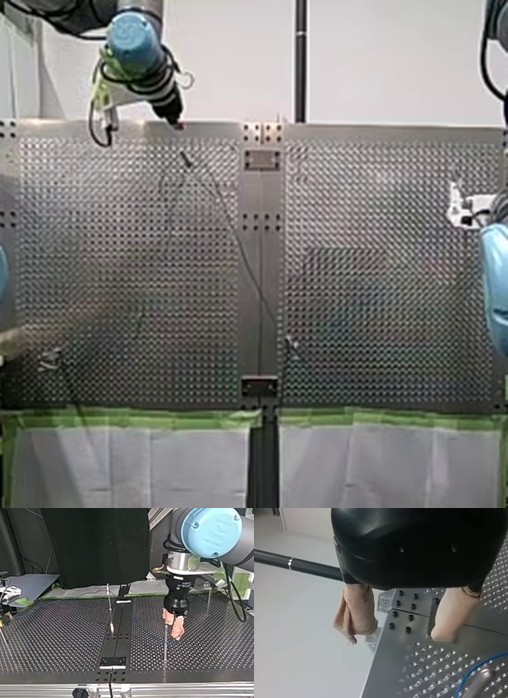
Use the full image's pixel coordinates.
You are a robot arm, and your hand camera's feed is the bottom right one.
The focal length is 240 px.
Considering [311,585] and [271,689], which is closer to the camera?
[271,689]

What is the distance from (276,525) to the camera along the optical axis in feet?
6.637

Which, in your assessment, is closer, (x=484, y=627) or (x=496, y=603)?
(x=484, y=627)

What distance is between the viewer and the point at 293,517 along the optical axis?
1832 millimetres

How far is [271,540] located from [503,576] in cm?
176.0

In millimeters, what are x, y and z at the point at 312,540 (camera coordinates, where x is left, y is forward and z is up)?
(529, 1917, 487)

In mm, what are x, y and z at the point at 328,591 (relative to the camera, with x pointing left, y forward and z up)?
(339, 1576, 74)

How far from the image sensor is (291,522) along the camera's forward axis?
73.40 inches

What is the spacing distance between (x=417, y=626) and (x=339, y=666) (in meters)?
0.860

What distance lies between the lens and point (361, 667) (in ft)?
3.940

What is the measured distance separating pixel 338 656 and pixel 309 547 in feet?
3.200

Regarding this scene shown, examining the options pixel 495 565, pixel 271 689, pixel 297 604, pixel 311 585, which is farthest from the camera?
pixel 311 585

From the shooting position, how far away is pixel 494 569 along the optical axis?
57.3 centimetres

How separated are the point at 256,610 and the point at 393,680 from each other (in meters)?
1.305

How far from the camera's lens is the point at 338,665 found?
1195 mm

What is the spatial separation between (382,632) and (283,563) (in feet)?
1.043

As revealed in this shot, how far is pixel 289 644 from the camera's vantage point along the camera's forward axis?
127.1cm

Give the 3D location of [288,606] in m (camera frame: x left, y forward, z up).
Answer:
(0.547, 1.466, -0.022)

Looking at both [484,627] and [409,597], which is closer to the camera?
[484,627]

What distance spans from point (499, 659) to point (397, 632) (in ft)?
0.568

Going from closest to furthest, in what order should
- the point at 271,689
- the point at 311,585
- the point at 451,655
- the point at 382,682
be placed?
the point at 382,682, the point at 451,655, the point at 271,689, the point at 311,585

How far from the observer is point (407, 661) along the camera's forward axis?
371 mm

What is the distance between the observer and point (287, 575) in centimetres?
166.0
